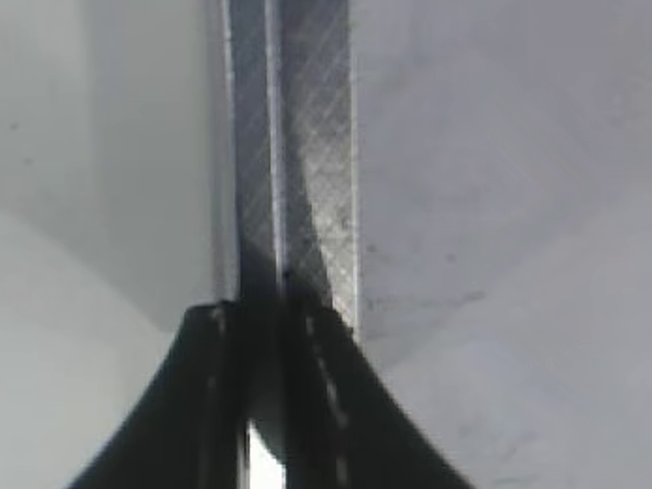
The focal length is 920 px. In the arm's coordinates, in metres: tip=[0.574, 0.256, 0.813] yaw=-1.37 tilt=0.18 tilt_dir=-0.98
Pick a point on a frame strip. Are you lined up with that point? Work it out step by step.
Frame strip: pixel (294, 49)
Going straight down, the gripper lands at: (258, 375)
Error right in the image ≈ 0.004 m
Error up in the image ≈ 0.045 m
Image right, in the arm's axes = (cos(yaw), sin(yaw)) = (cos(-1.37), sin(-1.37)) = (0.199, -0.980)
Image up, in the arm's axes = (-sin(yaw), cos(yaw)) = (0.980, 0.199)
Move = error right × image right + error up × image up = 0.004 × (0.199, -0.980) + 0.045 × (0.980, 0.199) = (0.045, 0.005) m
New position = tip + move = (0.574, 0.256) + (0.045, 0.005) = (0.619, 0.261) m
Length of the move = √(0.045² + 0.005²) = 0.045 m
Lined up (within 0.02 m)? 0.045 ≥ 0.02, so no
